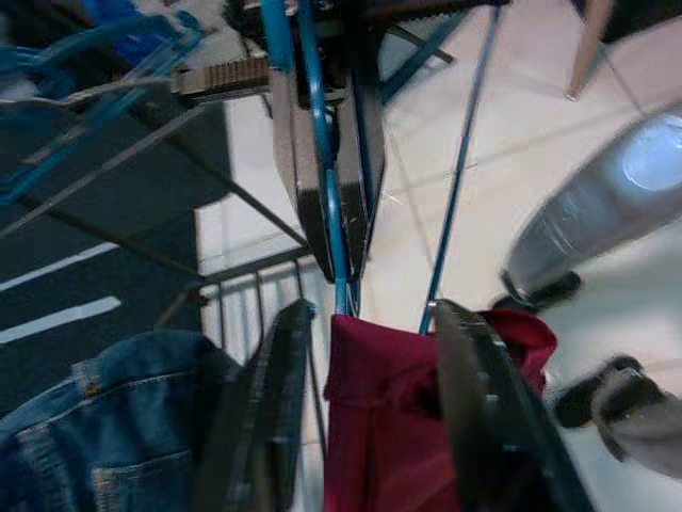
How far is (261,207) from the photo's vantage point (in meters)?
0.793

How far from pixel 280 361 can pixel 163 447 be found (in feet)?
0.895

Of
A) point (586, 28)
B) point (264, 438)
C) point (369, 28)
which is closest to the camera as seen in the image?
point (264, 438)

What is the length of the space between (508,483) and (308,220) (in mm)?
77

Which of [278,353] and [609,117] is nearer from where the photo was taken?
[278,353]

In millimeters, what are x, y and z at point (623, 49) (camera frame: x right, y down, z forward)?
(657, -476, 1005)

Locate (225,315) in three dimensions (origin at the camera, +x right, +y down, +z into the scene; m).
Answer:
(-0.307, 0.161, 1.137)

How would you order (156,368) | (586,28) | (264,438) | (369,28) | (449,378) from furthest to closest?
(586,28), (156,368), (369,28), (449,378), (264,438)

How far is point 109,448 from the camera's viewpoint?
290mm

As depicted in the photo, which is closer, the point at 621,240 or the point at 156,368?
the point at 156,368

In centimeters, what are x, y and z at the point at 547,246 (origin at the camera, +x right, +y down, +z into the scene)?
(22.7, -0.8, 47.9)

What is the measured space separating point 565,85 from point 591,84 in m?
0.056

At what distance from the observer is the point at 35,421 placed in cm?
27.4

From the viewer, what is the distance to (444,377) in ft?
0.311

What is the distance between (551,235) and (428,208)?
57.9cm

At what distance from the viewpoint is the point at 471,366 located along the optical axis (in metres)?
0.082

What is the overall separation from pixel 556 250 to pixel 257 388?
1.526 ft

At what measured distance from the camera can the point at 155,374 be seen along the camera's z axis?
1.033 ft

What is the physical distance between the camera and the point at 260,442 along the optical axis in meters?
0.067

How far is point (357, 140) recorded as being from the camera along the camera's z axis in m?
0.118

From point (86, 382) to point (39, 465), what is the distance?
0.053 metres

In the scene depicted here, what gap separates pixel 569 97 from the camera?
1014 mm

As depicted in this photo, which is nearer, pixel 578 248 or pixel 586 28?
pixel 578 248
